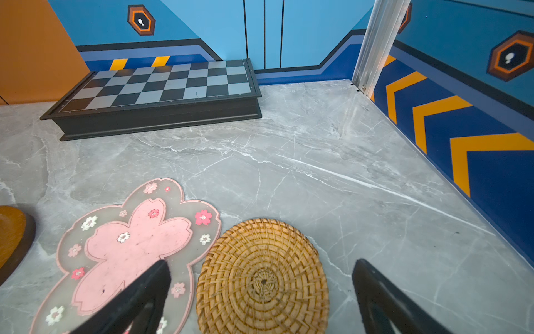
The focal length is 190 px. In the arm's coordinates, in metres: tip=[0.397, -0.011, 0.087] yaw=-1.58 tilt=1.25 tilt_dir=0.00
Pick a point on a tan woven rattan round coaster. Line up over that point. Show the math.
Tan woven rattan round coaster: pixel (263, 277)
Going straight down, the gripper lands at: (260, 301)
Gap right in the picture ~ 0.002 m
Gap up in the picture ~ 0.016 m
Picture right, in the arm's axes = (cos(yaw), sin(yaw)) = (cos(-1.58), sin(-1.58)) = (-0.009, -1.000)
Picture up, in the arm's axes = (-sin(yaw), cos(yaw)) = (1.000, -0.009)
Move = gap right * picture right + gap up * picture up = 0.002 * (-0.009, -1.000) + 0.016 * (1.000, -0.009) = (0.016, -0.002) m
Goal = tip + move = (0.397, -0.011) + (0.016, -0.002) = (0.413, -0.013) m
Distance to move = sqrt(0.016**2 + (-0.002)**2) = 0.016 m
Lined up before moving (within 0.02 m)? 0.016 < 0.02, so yes
